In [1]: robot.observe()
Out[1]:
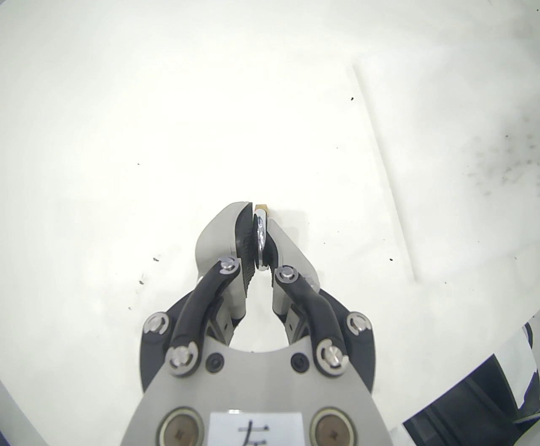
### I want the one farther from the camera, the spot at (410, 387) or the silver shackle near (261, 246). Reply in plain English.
The spot at (410, 387), I'd say.

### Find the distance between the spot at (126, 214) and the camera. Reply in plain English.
6.7 in or so.

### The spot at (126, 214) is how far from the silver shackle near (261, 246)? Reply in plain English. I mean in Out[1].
I get 5.3 in.

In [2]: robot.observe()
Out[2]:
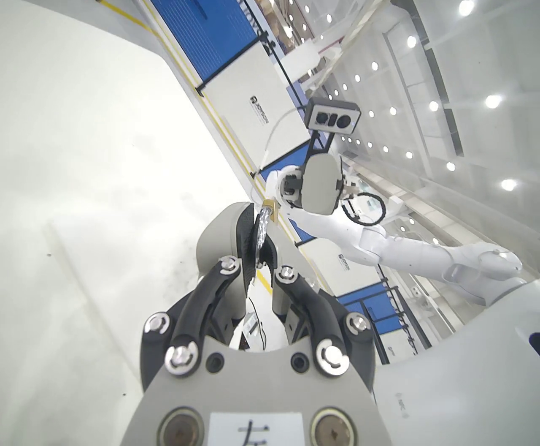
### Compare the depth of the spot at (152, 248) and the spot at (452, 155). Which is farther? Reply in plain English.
The spot at (452, 155) is further away.

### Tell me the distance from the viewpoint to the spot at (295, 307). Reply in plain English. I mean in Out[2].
I'd say 3.2 in.

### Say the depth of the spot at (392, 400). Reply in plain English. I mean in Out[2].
The spot at (392, 400) sits about 12.8 in away.

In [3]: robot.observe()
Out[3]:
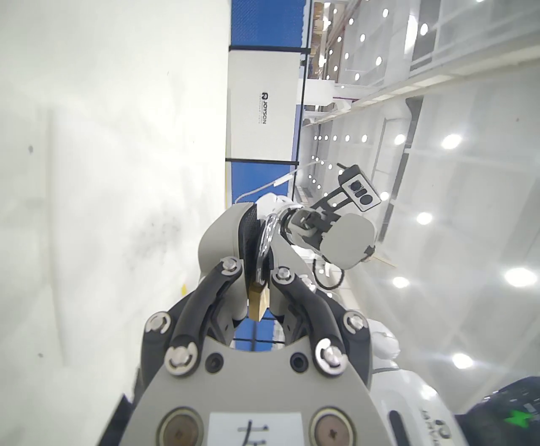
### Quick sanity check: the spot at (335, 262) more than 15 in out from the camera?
no

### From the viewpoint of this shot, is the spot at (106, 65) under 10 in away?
yes

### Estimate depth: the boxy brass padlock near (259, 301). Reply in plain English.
Depth: 4.6 in.

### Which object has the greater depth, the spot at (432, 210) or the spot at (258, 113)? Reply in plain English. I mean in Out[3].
My answer is the spot at (432, 210).

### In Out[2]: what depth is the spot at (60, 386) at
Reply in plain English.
Maybe 5.3 in.

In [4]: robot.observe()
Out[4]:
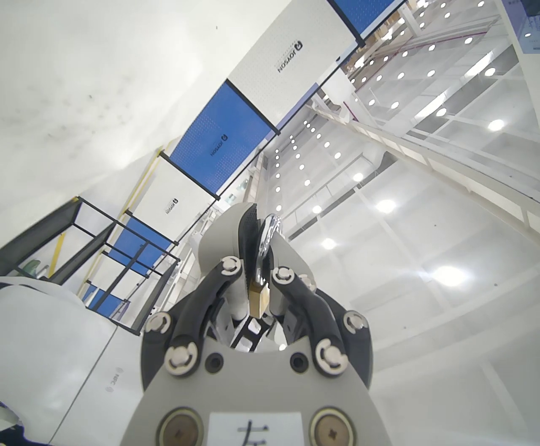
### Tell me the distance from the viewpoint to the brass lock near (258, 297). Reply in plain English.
Depth: 4.8 in.

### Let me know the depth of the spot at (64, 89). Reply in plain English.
It's about 4.6 in away.

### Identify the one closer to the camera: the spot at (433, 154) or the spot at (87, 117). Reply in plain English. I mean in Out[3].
The spot at (87, 117) is closer.

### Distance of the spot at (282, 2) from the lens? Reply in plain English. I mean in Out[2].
It's roughly 207.3 in from the lens.

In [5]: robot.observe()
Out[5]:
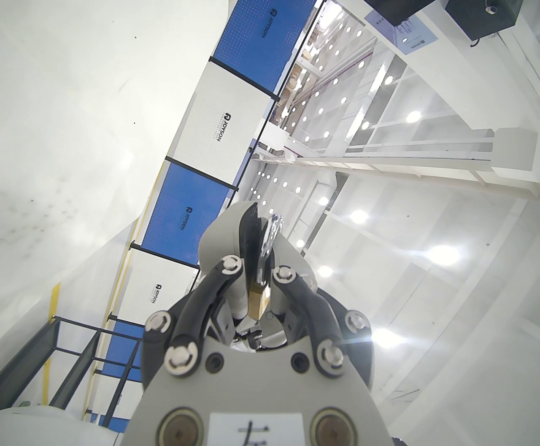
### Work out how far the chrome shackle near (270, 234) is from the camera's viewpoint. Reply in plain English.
It's roughly 4.6 in from the lens.

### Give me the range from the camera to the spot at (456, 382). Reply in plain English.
Maybe 145.5 in.

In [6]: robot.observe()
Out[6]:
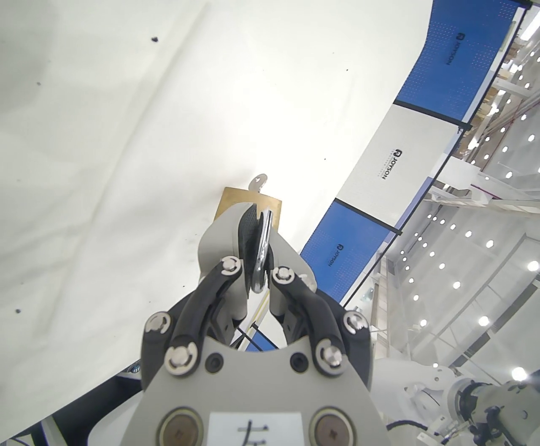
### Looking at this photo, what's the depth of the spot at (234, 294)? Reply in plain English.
Close to 3.6 in.

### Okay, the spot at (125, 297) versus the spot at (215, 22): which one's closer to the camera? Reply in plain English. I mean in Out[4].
Looks like the spot at (215, 22).

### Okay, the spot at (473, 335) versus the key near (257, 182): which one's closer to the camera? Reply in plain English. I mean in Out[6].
Looks like the key near (257, 182).

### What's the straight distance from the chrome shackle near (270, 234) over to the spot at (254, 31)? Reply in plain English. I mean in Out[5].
My estimate is 136.8 in.

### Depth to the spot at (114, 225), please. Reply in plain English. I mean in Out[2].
Its depth is about 9.1 in.

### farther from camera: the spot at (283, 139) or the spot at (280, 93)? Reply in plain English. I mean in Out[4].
The spot at (283, 139) is farther.

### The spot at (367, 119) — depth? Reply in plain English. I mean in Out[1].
I'd estimate 6.6 in.

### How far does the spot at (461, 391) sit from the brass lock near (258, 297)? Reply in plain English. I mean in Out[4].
My estimate is 236.2 in.

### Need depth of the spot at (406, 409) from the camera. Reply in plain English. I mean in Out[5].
Looks like 167.8 in.

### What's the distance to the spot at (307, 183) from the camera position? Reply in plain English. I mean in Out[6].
Estimated at 12.5 in.

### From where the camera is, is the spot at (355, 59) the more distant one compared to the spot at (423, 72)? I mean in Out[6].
no

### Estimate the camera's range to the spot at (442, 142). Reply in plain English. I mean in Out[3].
Maybe 160.3 in.

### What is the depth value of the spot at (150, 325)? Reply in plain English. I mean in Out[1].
Roughly 2.9 in from the viewpoint.

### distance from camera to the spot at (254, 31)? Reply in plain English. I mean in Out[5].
Looks like 99.0 in.

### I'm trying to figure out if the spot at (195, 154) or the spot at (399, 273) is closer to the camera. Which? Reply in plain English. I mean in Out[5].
The spot at (195, 154), it seems.

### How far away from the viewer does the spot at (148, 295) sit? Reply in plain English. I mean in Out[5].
The camera is 140.8 in from the spot at (148, 295).

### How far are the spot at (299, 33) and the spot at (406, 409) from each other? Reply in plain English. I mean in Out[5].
Roughly 300.0 in.

